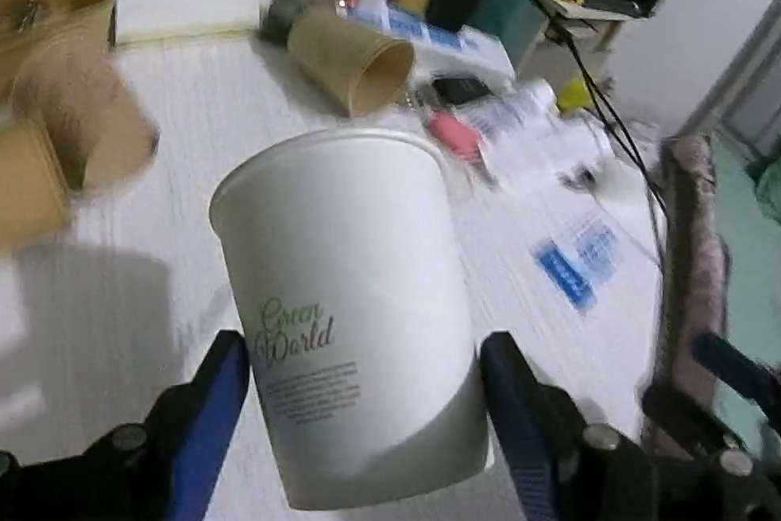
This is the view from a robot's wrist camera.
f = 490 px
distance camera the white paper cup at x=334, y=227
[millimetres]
98 mm
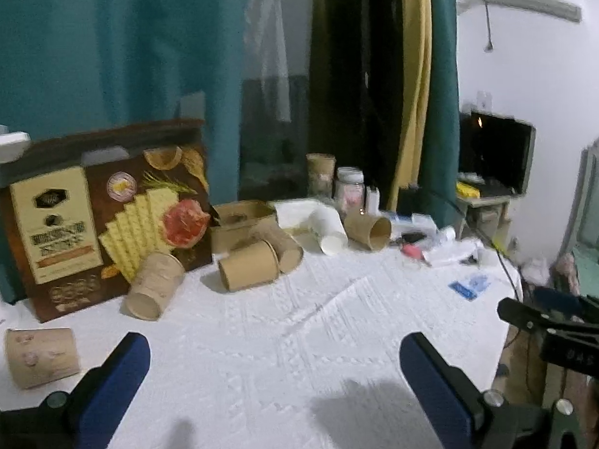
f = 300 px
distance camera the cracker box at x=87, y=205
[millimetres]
363 mm
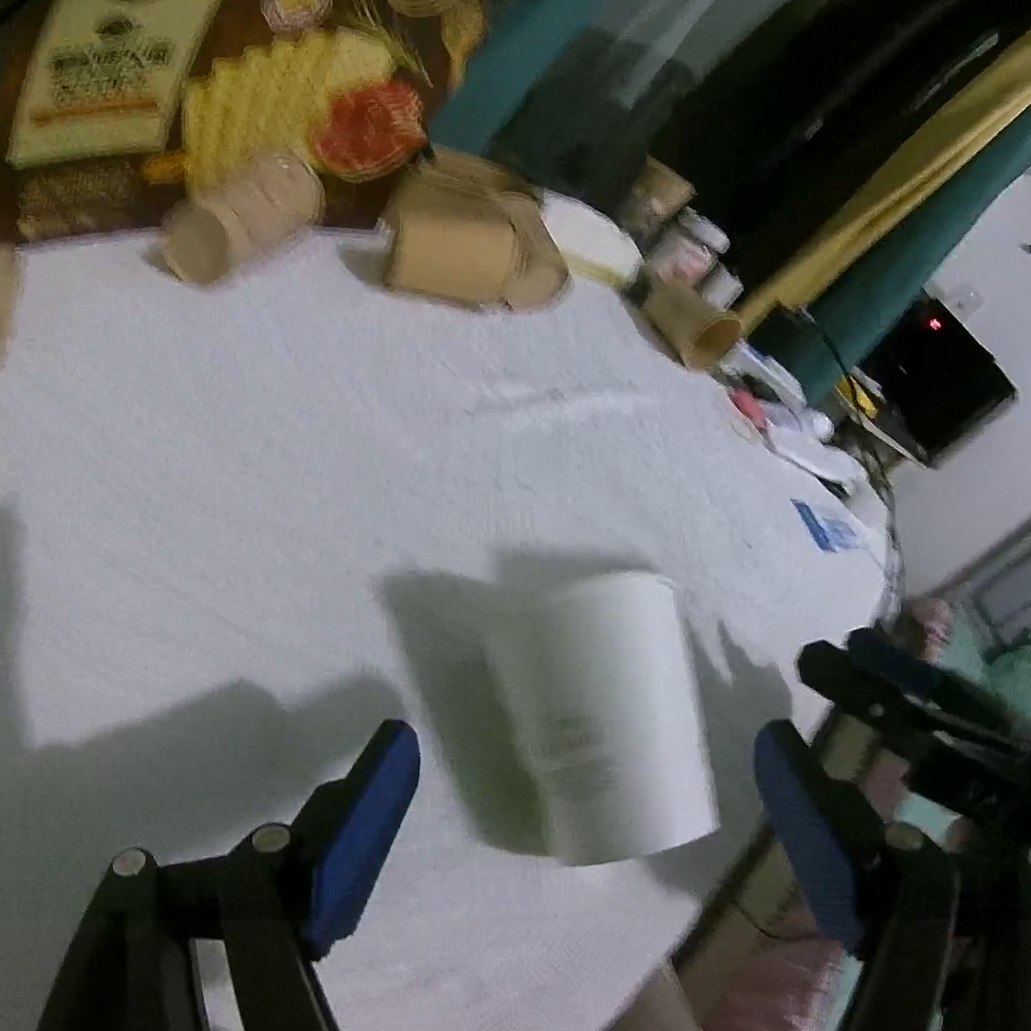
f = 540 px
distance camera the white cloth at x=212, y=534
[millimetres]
167 mm
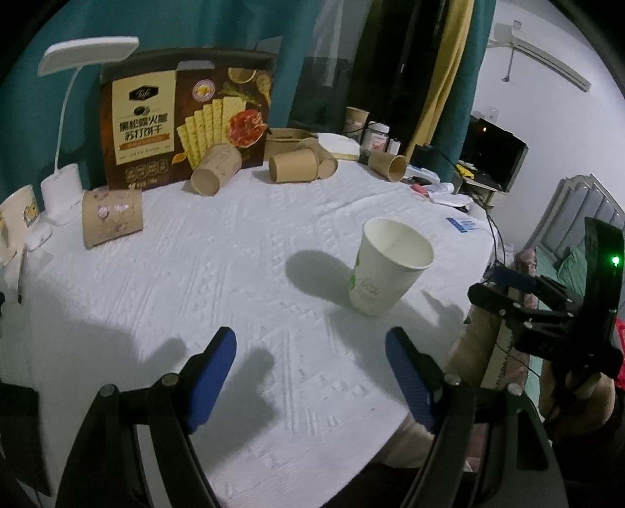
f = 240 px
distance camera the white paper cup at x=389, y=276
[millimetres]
200 mm
